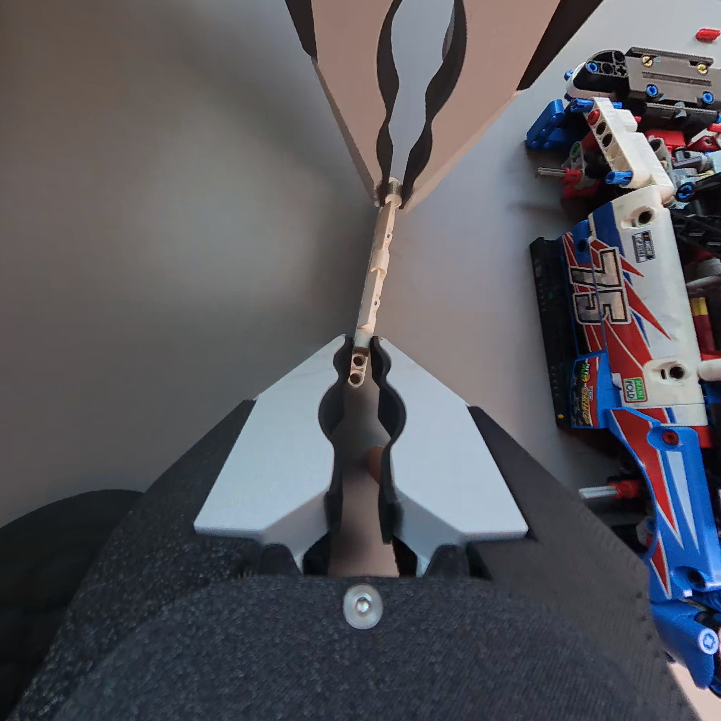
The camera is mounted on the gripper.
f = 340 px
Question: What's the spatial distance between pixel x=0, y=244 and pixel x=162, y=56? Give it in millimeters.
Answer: Around 115mm

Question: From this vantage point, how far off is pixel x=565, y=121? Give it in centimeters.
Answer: Around 17.9cm

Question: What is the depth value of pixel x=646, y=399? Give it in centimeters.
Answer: Around 13.2cm

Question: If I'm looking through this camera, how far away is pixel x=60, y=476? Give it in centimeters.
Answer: Around 12.9cm

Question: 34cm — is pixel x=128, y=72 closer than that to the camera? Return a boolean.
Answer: True

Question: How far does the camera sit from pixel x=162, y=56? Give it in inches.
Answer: Around 6.6in

